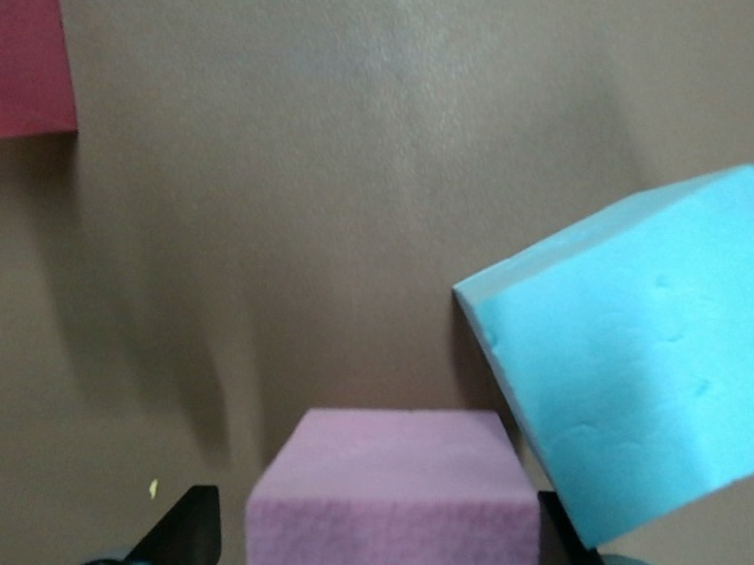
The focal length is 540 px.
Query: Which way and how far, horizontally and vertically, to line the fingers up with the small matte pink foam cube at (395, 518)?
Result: right 0.7 centimetres and up 2.7 centimetres
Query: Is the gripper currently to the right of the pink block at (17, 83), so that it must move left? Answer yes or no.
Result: yes
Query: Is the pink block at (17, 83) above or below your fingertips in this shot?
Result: above
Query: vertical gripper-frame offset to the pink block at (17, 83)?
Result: up 12.3 centimetres
